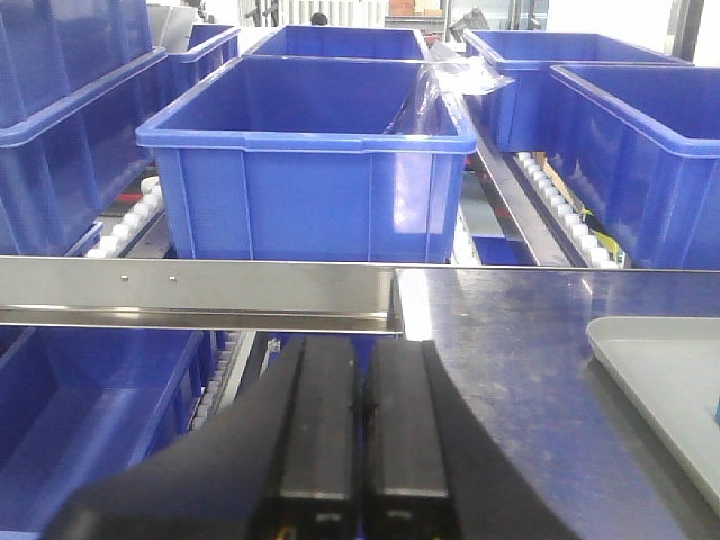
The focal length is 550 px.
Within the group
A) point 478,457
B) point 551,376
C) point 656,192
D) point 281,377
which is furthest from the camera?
point 656,192

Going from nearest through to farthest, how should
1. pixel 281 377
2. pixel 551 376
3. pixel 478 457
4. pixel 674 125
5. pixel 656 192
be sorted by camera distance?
1. pixel 478 457
2. pixel 281 377
3. pixel 551 376
4. pixel 656 192
5. pixel 674 125

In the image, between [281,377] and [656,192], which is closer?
[281,377]

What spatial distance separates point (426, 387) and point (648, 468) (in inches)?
11.84

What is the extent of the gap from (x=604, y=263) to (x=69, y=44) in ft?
2.399

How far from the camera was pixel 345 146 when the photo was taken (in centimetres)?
56.3

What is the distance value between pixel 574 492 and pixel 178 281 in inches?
18.95

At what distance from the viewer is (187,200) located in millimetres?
612

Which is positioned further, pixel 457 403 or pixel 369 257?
pixel 369 257

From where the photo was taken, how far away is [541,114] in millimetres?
1042

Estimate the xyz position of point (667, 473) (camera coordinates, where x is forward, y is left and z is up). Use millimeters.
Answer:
(323, -186, -132)

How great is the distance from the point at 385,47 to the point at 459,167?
0.912 m

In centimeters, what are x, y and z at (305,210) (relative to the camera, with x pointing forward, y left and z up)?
(61.7, 4.6, 3.9)

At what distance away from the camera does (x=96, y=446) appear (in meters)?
1.092

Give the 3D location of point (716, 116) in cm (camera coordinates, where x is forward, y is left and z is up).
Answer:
(94.7, -62.8, 22.1)

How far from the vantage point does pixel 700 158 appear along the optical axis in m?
0.576

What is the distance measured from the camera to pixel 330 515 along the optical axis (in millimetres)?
73

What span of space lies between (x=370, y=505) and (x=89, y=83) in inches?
31.97

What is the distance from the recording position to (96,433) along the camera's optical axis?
1123mm

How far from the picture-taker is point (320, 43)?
140.6cm

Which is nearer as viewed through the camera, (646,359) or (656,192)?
(646,359)

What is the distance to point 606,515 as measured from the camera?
296mm

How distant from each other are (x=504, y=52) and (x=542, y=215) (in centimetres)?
69.4
